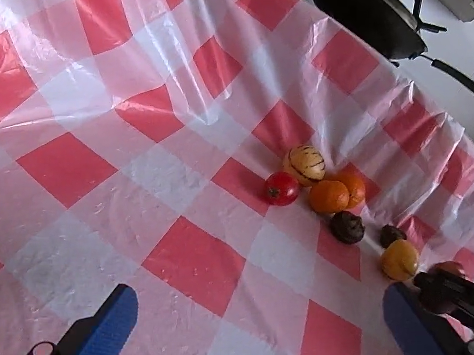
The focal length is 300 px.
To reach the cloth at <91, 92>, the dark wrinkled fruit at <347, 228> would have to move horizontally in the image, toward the left.
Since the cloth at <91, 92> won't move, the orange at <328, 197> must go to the left in the image to meet it.
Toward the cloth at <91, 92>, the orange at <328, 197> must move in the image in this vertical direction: up.
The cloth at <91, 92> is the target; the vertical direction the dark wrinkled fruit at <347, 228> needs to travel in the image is up.
